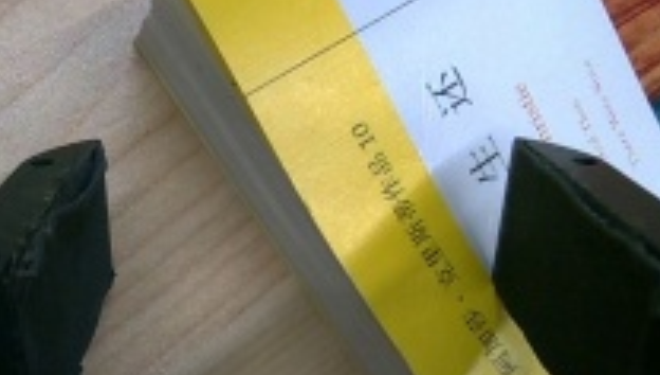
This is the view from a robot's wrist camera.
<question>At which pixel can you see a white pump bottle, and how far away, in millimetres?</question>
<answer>I can't see the white pump bottle here.</answer>
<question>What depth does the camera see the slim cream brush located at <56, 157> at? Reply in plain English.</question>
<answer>I can't find the slim cream brush in this picture.</answer>
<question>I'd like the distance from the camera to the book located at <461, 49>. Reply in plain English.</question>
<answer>The camera is separated from the book located at <461, 49> by 114 millimetres.</answer>
